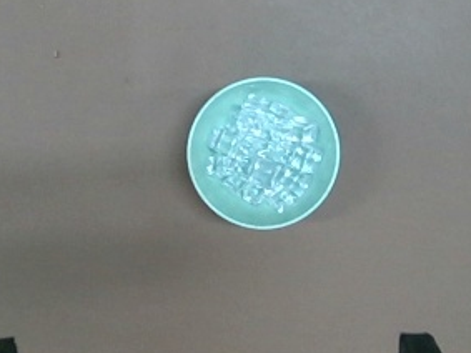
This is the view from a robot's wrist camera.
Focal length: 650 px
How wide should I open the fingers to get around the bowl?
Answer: ~137 mm.
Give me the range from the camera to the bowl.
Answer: ~595 mm.
